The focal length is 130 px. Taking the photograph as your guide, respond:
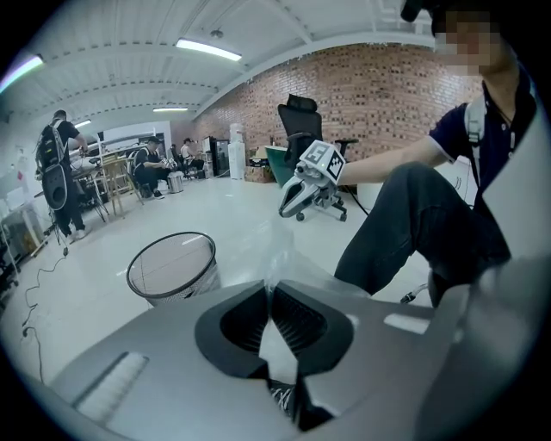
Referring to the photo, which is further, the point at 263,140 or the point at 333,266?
the point at 263,140

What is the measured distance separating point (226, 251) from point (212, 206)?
85.6 centimetres

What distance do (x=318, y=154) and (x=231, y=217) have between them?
94.2 centimetres

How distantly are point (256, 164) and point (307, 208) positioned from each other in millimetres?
1620

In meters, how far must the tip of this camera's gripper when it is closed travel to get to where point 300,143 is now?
1.032

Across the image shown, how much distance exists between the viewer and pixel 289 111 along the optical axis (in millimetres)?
1043

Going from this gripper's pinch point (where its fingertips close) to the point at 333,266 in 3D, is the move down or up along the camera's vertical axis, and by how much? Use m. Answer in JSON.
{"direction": "down", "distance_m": 0.181}

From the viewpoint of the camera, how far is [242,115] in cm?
269.8

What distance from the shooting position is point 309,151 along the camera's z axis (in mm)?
288

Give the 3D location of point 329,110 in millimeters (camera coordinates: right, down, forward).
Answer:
(902, -1694, 1592)

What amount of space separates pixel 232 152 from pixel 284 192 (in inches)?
117.22

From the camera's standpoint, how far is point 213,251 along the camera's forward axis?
30.2 centimetres

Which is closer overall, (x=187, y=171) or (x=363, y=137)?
(x=363, y=137)

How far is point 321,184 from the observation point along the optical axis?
0.273m

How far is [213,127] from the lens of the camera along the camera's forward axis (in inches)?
142.09

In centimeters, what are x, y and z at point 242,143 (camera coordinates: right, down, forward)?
(-67.9, -174.8, 273.5)

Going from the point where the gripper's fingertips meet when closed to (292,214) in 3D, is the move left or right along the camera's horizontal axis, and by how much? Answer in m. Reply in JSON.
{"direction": "right", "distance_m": 0.040}

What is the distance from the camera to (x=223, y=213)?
1.168 metres

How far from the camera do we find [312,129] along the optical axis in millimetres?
1148

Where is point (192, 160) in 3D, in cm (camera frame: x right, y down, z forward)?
(-237.0, -174.0, 335.8)

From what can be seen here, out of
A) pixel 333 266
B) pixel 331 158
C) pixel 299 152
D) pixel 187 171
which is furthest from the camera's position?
pixel 187 171

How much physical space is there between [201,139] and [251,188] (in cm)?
421.2

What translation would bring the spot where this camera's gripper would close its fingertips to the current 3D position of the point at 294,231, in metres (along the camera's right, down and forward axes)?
(0.145, 0.033, 0.773)

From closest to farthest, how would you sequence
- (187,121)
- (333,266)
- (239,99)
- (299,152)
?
(333,266) < (299,152) < (239,99) < (187,121)

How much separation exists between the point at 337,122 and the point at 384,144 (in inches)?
29.80

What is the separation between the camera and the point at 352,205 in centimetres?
136.7

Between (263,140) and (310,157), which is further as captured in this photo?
(263,140)
